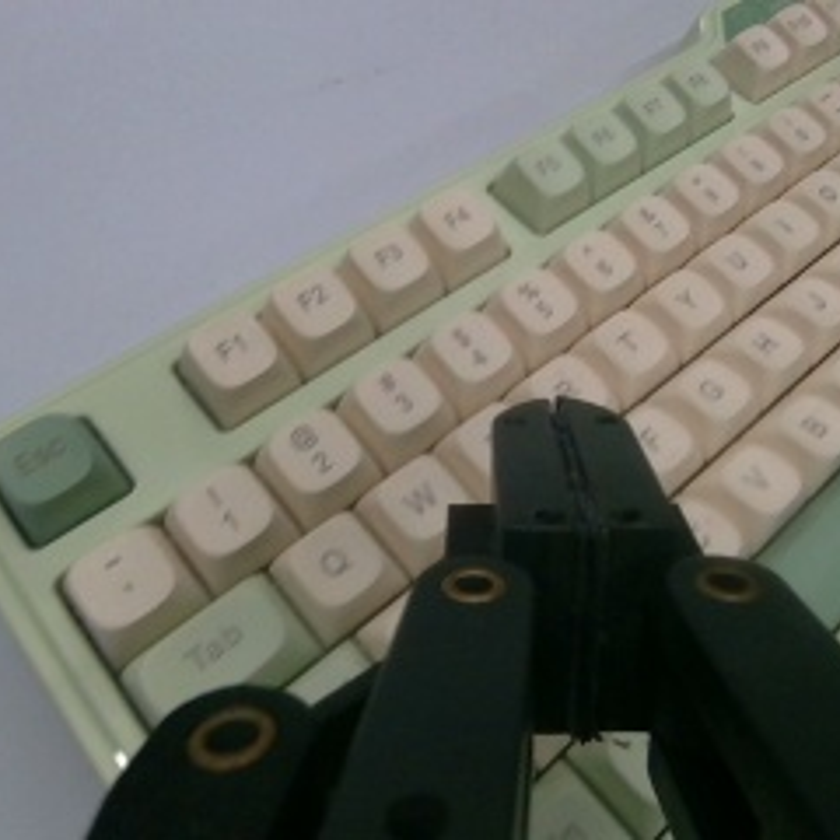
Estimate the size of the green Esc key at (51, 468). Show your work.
Actual span ≈ 1.9 cm
Edge pixels: (25, 427), (83, 519)
Span in the image = √((83 − 25)² + (519 − 427)²) = 109 px
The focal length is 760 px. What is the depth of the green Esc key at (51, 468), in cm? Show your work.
Depth = focal length × actual span / span in the image = 760 × 1.9 / 109 = 13.2 cm
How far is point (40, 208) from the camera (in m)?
0.217
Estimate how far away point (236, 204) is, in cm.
22.2
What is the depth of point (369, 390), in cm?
14.6
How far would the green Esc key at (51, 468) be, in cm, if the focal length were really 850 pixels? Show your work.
Depth = focal length × actual span / span in the image = 850 × 1.9 / 109 = 14.8 cm
